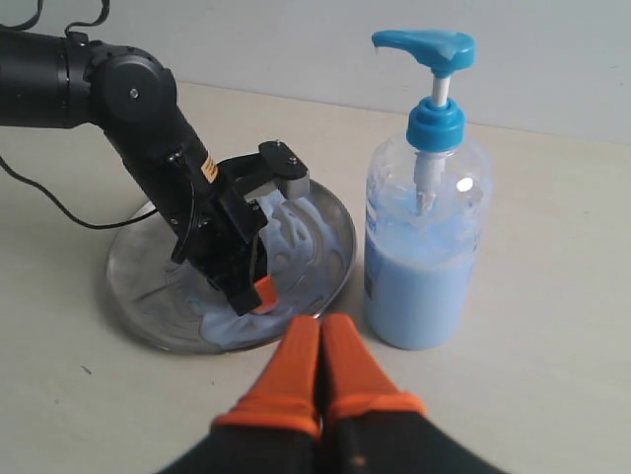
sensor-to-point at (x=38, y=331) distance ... 46.6 cm.
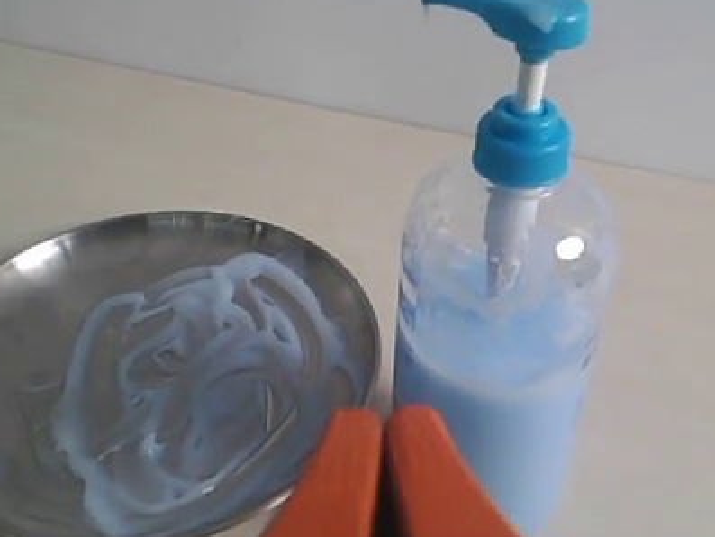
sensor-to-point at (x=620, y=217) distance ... 63.1 cm.
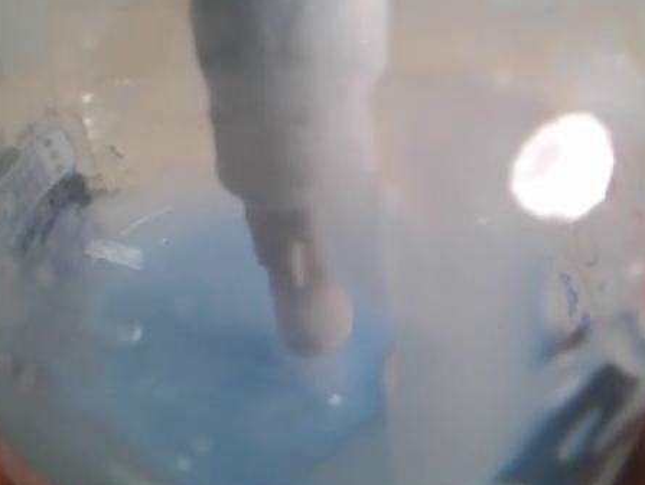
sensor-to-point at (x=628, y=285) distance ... 28.5 cm.
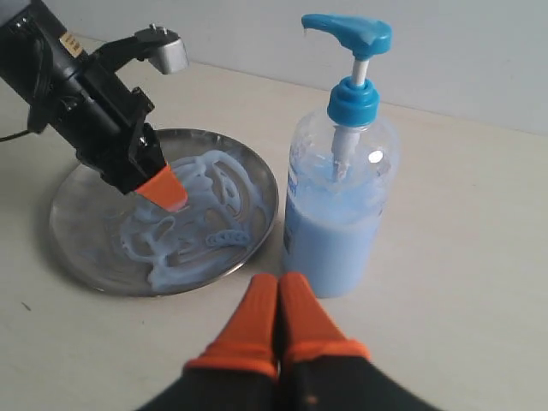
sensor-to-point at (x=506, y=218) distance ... 50.2 cm.
